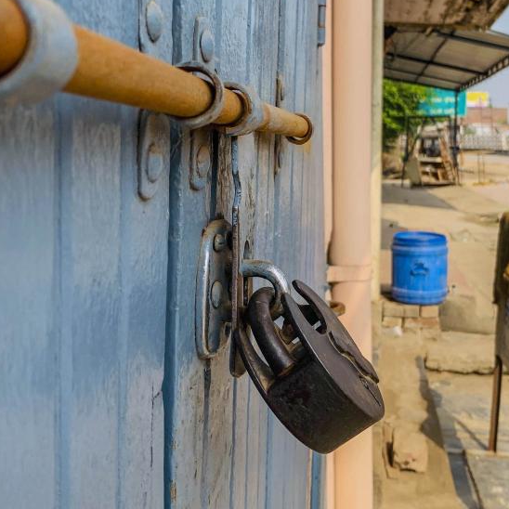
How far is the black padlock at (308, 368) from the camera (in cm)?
77.6
